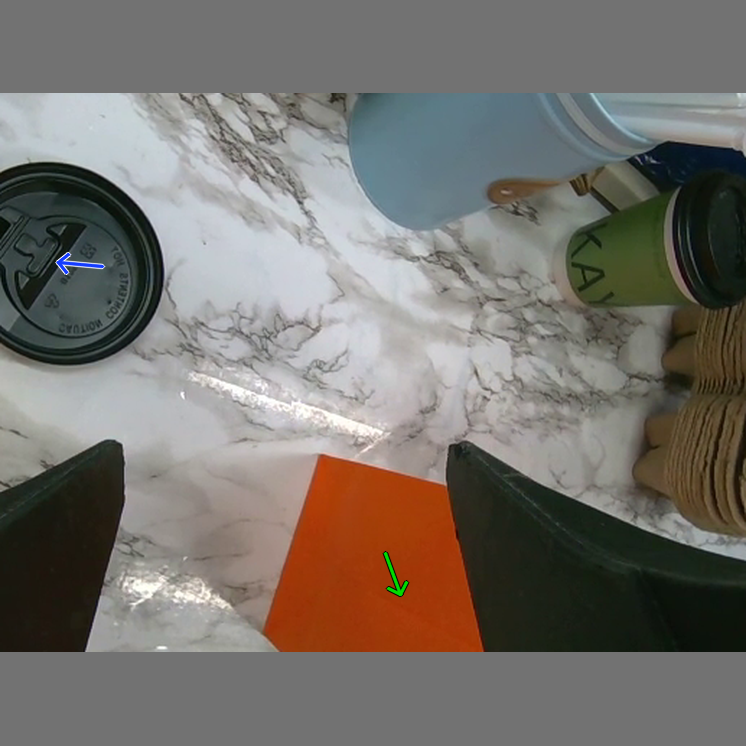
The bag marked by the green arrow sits 13 centimetres from the gripper's fingertips.
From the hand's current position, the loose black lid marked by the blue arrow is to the left.
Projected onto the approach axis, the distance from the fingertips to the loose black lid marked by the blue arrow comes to 14 centimetres.
